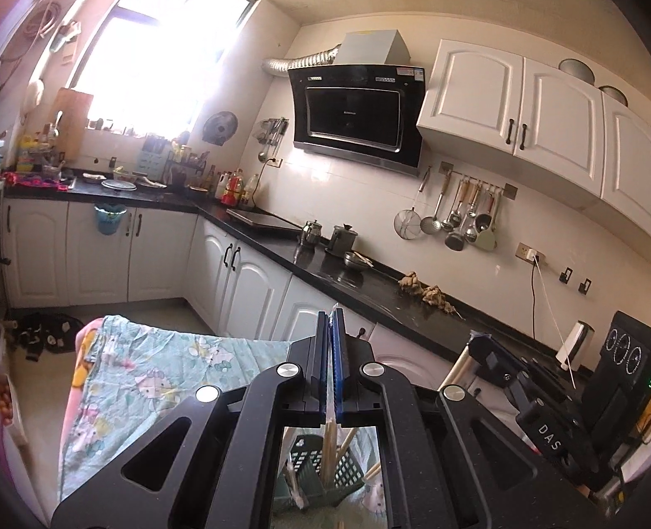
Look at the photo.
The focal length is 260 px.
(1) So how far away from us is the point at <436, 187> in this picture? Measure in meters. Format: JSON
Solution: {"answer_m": 1.215}
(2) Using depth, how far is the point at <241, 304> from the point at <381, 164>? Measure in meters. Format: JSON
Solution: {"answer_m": 1.042}
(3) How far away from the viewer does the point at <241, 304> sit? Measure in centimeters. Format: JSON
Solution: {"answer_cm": 121.2}
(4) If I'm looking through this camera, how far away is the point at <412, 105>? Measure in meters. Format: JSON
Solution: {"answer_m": 1.006}
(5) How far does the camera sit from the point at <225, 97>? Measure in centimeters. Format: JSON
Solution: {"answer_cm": 163.9}
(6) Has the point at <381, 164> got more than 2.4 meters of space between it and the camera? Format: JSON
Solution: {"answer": false}
